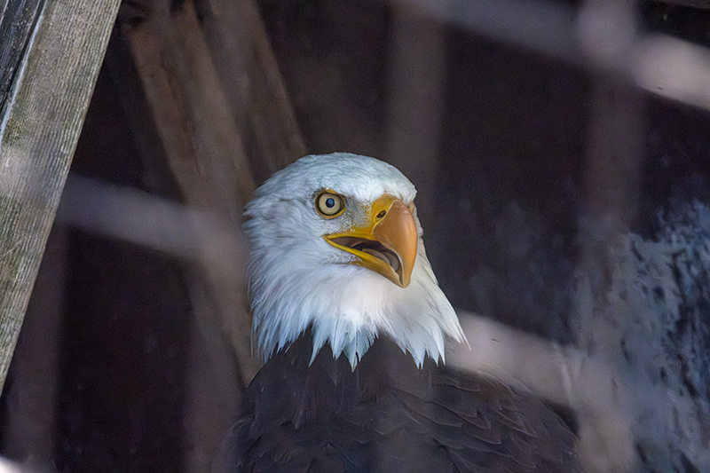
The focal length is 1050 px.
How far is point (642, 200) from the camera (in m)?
0.80
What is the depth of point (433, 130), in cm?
88.9
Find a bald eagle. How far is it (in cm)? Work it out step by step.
Position in the image: (366, 340)
Edges: (265, 183), (452, 470)
Apparent size = sqrt((452 - 265)**2 + (470 - 183)**2) = 343 px
Physical size ~ 23.0 cm
Depth = focal length * physical size / apparent size = 1050 * 23.0 / 343 = 70.4 cm
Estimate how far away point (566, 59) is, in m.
0.82
